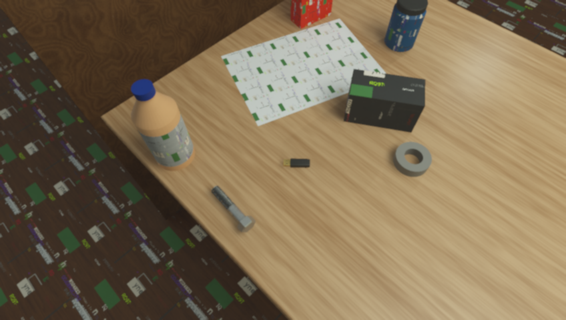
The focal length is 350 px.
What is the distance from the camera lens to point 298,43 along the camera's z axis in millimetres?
794

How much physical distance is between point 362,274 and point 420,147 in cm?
24.7

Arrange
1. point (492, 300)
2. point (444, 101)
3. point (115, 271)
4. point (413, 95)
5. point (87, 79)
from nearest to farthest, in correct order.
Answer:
1. point (492, 300)
2. point (413, 95)
3. point (444, 101)
4. point (87, 79)
5. point (115, 271)

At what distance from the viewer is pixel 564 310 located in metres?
0.502

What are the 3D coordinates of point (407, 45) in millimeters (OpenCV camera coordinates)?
(265, -245, 754)

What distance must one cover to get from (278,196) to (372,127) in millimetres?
229

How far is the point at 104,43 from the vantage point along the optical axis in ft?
2.763

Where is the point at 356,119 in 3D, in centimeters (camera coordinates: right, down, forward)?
(13.8, -7.6, 66.6)

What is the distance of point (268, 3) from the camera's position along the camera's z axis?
1.173 meters

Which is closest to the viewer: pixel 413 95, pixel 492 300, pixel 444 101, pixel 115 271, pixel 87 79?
pixel 492 300

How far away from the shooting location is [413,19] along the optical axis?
0.699m

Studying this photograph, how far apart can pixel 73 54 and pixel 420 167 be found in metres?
0.780

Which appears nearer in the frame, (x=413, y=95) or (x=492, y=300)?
(x=492, y=300)

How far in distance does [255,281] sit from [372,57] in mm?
525

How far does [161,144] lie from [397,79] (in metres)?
0.417

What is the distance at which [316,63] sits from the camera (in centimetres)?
76.1

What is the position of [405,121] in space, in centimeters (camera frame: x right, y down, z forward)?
(22.2, -7.0, 64.1)

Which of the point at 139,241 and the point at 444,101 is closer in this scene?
the point at 444,101

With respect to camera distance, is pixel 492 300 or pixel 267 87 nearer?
pixel 492 300

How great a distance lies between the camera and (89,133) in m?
1.800

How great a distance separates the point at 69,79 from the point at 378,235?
2.539 ft

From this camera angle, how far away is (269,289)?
520 mm

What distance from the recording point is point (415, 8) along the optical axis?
68.6 centimetres
